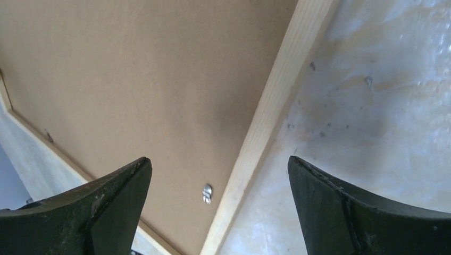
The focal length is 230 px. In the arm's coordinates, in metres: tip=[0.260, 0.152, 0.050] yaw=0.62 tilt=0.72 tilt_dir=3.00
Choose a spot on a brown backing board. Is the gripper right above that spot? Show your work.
Brown backing board: pixel (135, 77)
Going straight down, the gripper lands at: (242, 143)
Gap right in the image ≈ -0.112 m
Gap up in the image ≈ 0.038 m
Image right, in the arm's axes = (cos(yaw), sin(yaw)) = (cos(0.62), sin(0.62)) = (0.814, 0.581)
Image up, in the arm's axes = (-sin(yaw), cos(yaw)) = (-0.581, 0.814)
Move = gap right * image right + gap up * image up = -0.112 * (0.814, 0.581) + 0.038 * (-0.581, 0.814) = (-0.113, -0.034) m
Goal = tip + move = (0.260, 0.152) + (-0.113, -0.034) = (0.147, 0.118) m
Length of the move = sqrt((-0.113)^2 + (-0.034)^2) = 0.118 m
Lined up (within 0.02 m)? 0.118 >= 0.02, so no
